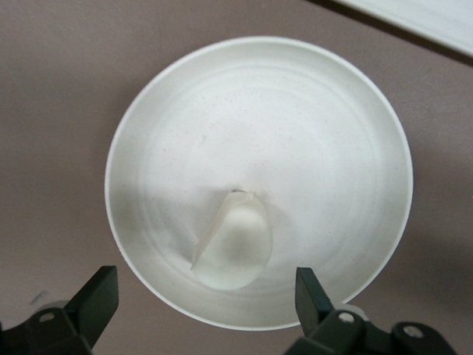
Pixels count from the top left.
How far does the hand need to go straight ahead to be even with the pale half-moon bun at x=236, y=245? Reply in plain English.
Estimated 4.7 centimeters.
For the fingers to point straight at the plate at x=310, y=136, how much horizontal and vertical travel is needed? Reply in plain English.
Move 6.8 centimeters to the right and 8.2 centimeters up to align with the plate at x=310, y=136.
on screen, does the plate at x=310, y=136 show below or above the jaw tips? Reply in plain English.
The plate at x=310, y=136 appears above the jaw tips in the image.
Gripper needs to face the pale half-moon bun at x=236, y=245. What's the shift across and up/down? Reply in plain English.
Slide 1.8 centimeters to the right and 0.6 centimeters up.
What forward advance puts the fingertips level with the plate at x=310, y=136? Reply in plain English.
5.2 centimeters ahead.
